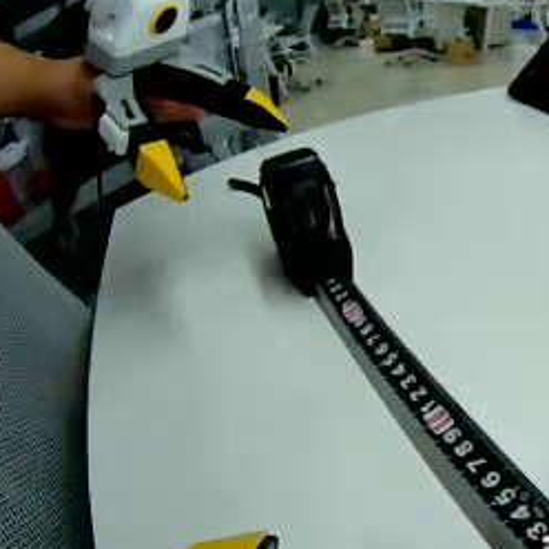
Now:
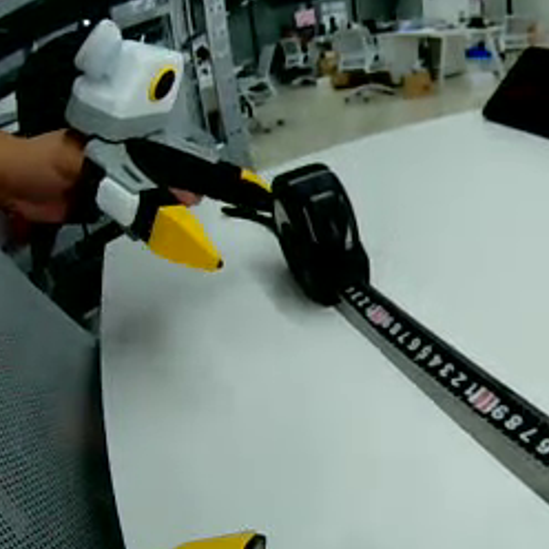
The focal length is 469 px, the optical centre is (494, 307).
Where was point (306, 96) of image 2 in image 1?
[348, 57]
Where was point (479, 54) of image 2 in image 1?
[525, 26]
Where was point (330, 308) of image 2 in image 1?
[310, 298]
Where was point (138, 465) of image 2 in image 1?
[112, 444]
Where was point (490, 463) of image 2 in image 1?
[437, 488]
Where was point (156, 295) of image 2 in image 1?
[152, 268]
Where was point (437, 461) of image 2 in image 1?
[383, 477]
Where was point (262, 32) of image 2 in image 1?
out of view
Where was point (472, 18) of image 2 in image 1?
out of view
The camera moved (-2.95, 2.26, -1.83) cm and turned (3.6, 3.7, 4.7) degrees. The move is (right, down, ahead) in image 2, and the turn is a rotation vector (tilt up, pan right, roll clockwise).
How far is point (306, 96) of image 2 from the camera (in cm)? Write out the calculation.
Match in image 1: (348, 57)
Lens distortion: too large to triangulate
Depth by eye ≈ 431.9 cm
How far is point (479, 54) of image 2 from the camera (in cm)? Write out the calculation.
Match in image 1: (525, 26)
Lens distortion: too large to triangulate
Depth by eye ≈ 453.1 cm
